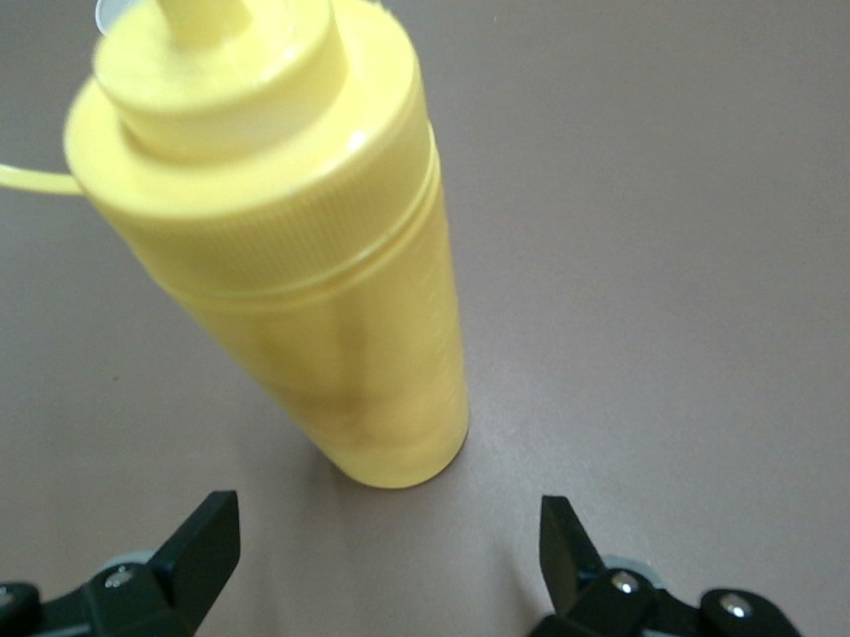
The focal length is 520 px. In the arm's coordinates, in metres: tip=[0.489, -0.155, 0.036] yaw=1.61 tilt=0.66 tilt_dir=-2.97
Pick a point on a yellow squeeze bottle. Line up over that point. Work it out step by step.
Yellow squeeze bottle: pixel (249, 138)
Spot straight below the gripper: (413, 529)
Error right in the image ≈ -0.002 m
Error up in the image ≈ 0.028 m
Image right, in the arm's axes = (cos(yaw), sin(yaw)) = (cos(1.61), sin(1.61)) = (-0.039, 0.999)
Image up, in the arm's axes = (-sin(yaw), cos(yaw)) = (-0.999, -0.039)
Move = error right × image right + error up × image up = -0.002 × (-0.039, 0.999) + 0.028 × (-0.999, -0.039) = (-0.028, -0.003) m
Target = tip + move = (0.489, -0.155) + (-0.028, -0.003) = (0.461, -0.158) m
Length of the move = √((-0.028)² + (-0.003)²) = 0.028 m
Lined up to begin with (within 0.02 m)? 0.028 ≥ 0.02, so no
